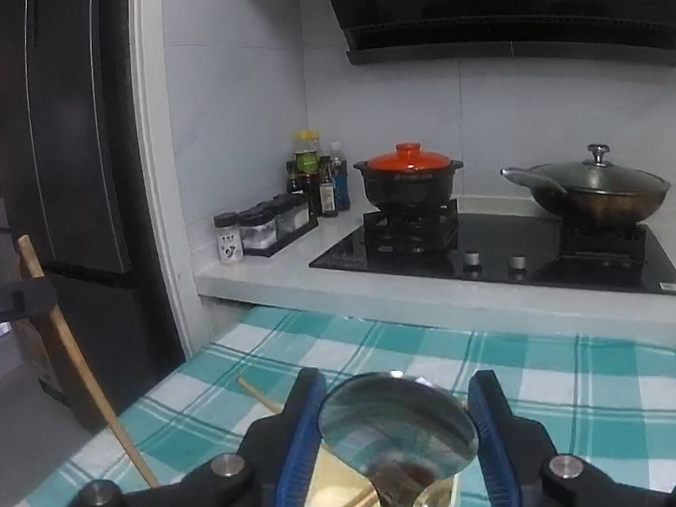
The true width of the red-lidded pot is 198 mm.
